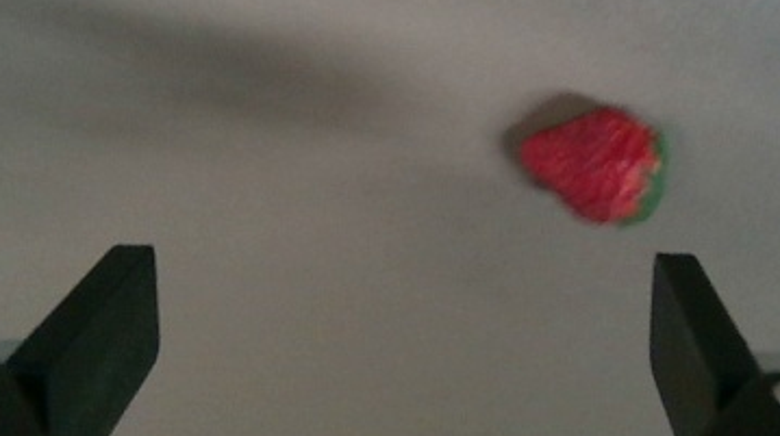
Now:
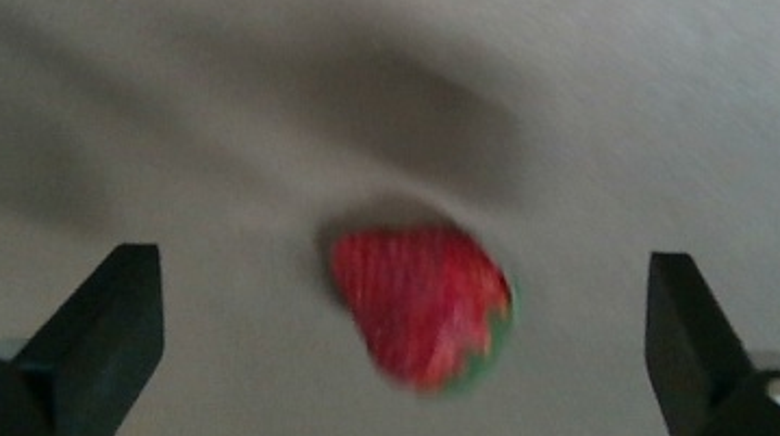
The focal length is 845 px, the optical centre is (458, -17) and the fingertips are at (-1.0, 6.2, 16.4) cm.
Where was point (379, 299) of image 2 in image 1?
[562, 169]
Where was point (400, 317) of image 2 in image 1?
[585, 177]
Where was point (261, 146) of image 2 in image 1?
[450, 73]
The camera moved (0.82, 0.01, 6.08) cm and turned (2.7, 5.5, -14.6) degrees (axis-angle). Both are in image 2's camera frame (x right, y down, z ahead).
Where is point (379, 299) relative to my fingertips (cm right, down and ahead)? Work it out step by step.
Match in image 1: (562, 169)
Lens distortion: small
Without the rotation = (562, 169) rotated by (-2.7, -5.5, 14.6) degrees = (426, 220)
Shift in y = 220 - 299 = -79 px
Pixels from centre = 220 - (-17) = 237 px
Depth = (focal length * move down - pixels from centre * move ahead) / shift = (845 * 0.01 - 237 * 6.08) / (-79) = (8.45 - 1440.96) / (-79) = -1432.51 / (-79) = 18.1 cm
Right of the camera = (x - centre x) * depth / focal length = (379 - 458) * 18.1 / 845 = -1.7 cm
Down from the camera = (y - centre y) * depth / focal length = (299 - (-17)) * 18.1 / 845 = 6.8 cm
From the fingertips = (right, down, depth) - fingertips = (-1.7, 6.8, 18.1) - (-1.0, 6.2, 16.4) = (-0.7, 0.6, 1.7) cm
Would the fingertips close on that exact spot? no
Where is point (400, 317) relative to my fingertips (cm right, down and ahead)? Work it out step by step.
Match in image 1: (585, 177)
Lens distortion: small
Without the rotation = (585, 177) rotated by (-2.7, -5.5, 14.6) degrees = (447, 233)
Shift in y = 233 - 317 = -84 px
Pixels from centre = 233 - (-17) = 250 px
Depth = (focal length * move down - pixels from centre * move ahead) / shift = (845 * 0.01 - 250 * 6.08) / (-84) = (8.45 - 1520) / (-84) = -1511.55 / (-84) = 18.0 cm
Right of the camera = (x - centre x) * depth / focal length = (400 - 458) * 18.0 / 845 = -1.2 cm
Down from the camera = (y - centre y) * depth / focal length = (317 - (-17)) * 18.0 / 845 = 7.1 cm
From the fingertips = (right, down, depth) - fingertips = (-1.2, 7.1, 18.0) - (-1.0, 6.2, 16.4) = (-0.2, 0.9, 1.6) cm
Would the fingertips close on that exact spot? maybe
